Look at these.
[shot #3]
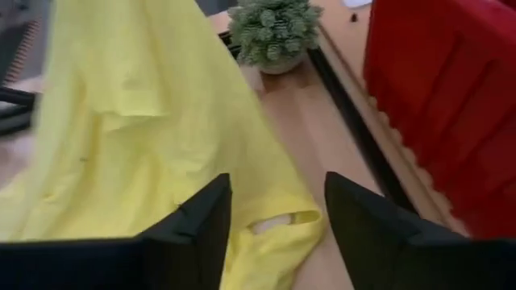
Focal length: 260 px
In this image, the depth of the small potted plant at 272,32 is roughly 37.0 centimeters.
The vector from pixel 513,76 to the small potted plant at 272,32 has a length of 27.7 centimeters.
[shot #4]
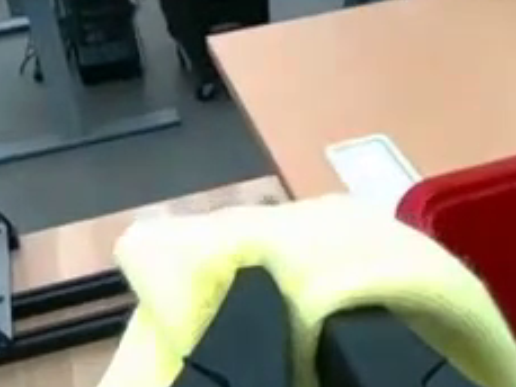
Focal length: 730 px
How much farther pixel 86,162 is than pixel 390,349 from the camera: 226.3 centimeters.
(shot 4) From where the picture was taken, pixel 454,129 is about 92.2 centimeters away.
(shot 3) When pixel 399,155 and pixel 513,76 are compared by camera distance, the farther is pixel 399,155.
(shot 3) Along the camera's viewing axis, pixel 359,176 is 33.8 centimeters out.
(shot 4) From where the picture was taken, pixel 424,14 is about 118.0 centimeters away.
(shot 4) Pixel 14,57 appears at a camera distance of 296.2 centimeters.
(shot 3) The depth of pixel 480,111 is 19.6 centimeters.
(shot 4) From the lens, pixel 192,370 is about 7.4 centimeters away.
